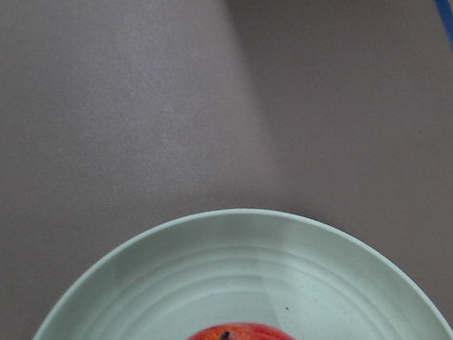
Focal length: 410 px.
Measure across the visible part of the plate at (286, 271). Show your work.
Physical size ≈ 19.0 cm
Edges: (47, 316), (441, 316)
Apparent size = 441 − 47 = 394 px
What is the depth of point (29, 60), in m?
0.254
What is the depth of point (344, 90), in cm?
26.6
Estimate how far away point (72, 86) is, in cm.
25.2
